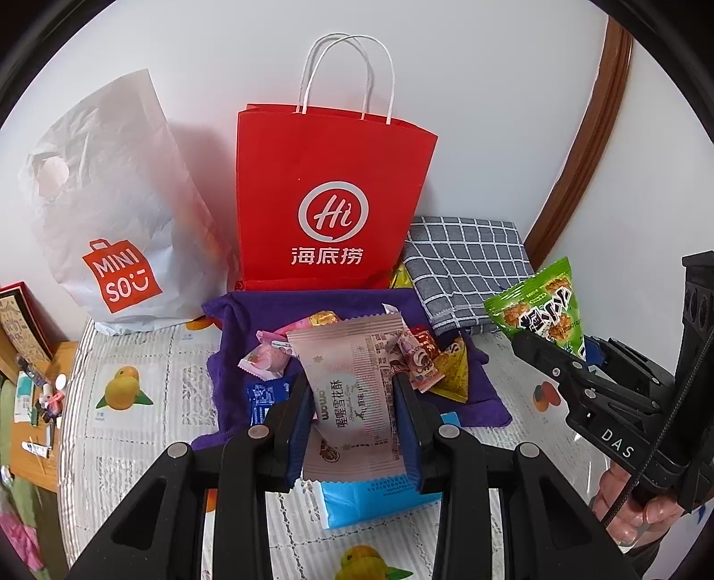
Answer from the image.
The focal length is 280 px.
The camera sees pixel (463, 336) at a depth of 37 cm.
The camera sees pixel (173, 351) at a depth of 30 cm.
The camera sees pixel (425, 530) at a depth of 21 cm.
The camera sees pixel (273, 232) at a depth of 31 cm.
